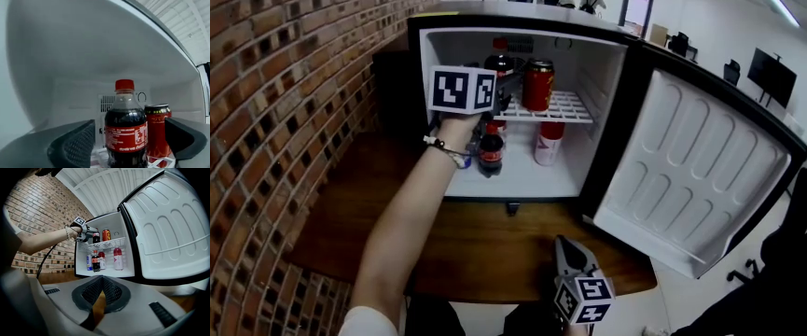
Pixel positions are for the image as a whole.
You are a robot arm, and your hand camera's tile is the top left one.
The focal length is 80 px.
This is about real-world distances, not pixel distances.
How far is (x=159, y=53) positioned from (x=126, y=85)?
6.4cm

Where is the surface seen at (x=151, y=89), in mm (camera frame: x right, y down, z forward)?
(187, 26, 287)

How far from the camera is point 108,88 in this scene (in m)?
0.238

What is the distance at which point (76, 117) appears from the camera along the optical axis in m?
0.203

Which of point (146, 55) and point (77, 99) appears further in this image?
point (77, 99)

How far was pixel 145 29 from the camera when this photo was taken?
0.184 ft

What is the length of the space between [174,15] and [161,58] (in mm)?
2134

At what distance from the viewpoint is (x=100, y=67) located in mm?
130

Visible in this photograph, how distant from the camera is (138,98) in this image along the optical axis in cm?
28.1

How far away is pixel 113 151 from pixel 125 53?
0.143 metres

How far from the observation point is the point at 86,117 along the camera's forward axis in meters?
0.211

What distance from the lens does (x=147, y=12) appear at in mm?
53

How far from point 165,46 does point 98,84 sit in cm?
18.1

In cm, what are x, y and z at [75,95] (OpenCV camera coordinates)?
(-7.7, 2.8, 21.0)

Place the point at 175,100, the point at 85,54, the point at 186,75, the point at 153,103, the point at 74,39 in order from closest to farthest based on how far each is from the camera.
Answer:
the point at 74,39 → the point at 85,54 → the point at 186,75 → the point at 175,100 → the point at 153,103

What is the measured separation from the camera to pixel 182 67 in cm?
11.1

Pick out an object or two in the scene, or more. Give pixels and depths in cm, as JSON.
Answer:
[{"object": "red can", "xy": [158, 129], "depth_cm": 11.5}, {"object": "red-capped plastic cola bottle", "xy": [126, 105], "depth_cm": 10.0}]

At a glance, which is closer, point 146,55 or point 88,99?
point 146,55
